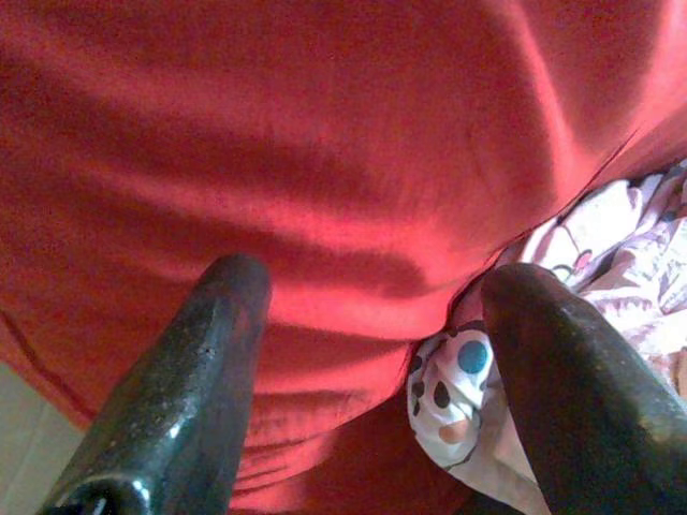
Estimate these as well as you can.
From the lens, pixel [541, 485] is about 3 inches away.
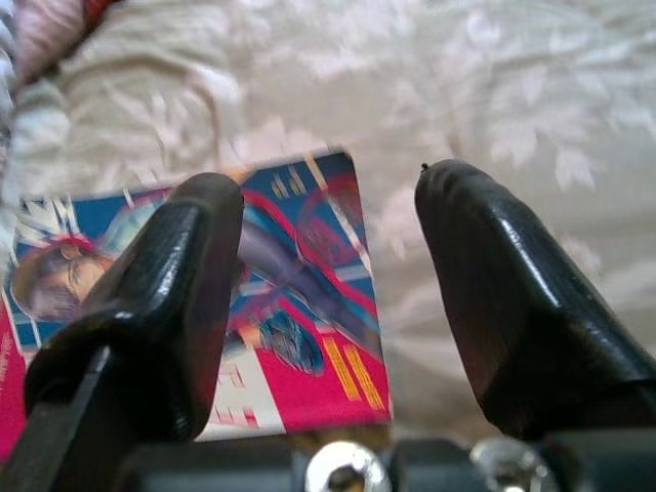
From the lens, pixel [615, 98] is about 11 inches away.
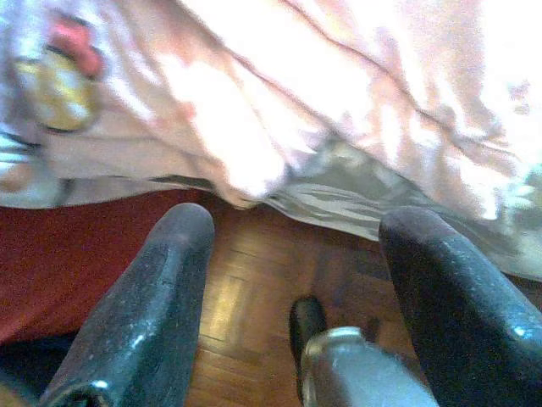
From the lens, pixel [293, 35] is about 8 inches away.
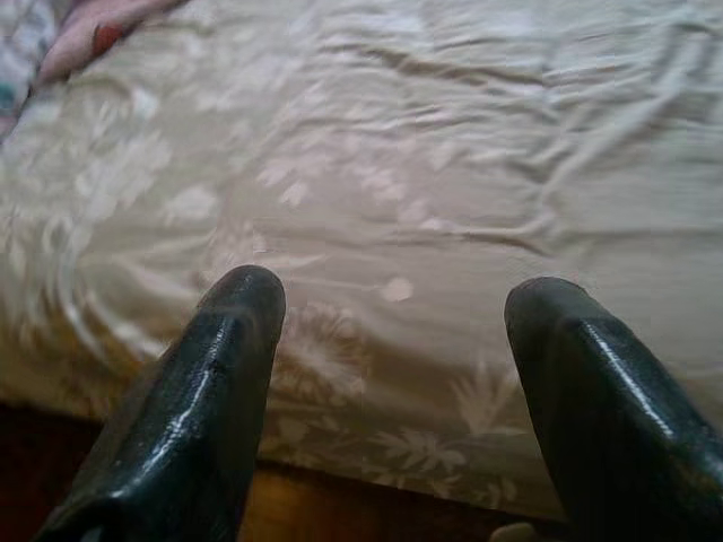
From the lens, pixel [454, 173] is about 16 inches away.
